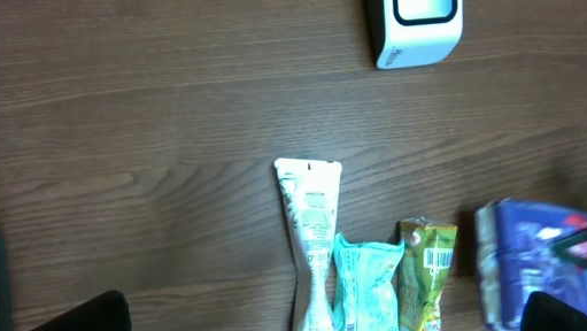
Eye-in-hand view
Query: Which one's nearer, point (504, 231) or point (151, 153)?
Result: point (504, 231)
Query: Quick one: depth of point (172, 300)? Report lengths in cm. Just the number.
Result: 39
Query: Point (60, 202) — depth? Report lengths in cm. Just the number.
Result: 39
